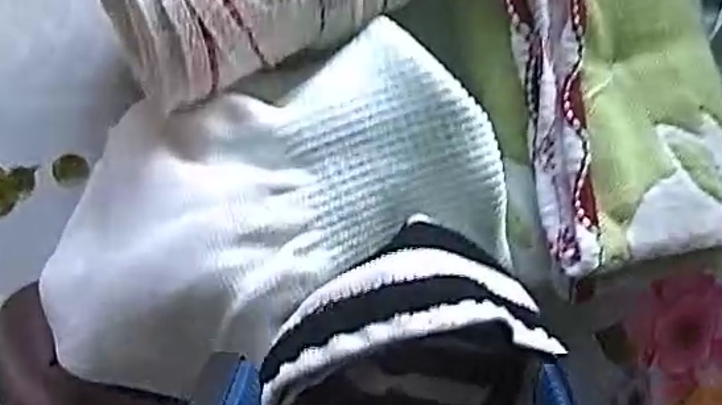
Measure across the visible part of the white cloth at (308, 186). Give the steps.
Actual size ≈ 8.9 cm
Edge pixels: (42, 298), (483, 114)
Size in the image = √((483 - 42)² + (298 - 114)²) = 478 px
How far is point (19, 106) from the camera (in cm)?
16.0
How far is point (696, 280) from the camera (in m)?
0.201
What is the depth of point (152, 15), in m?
0.129
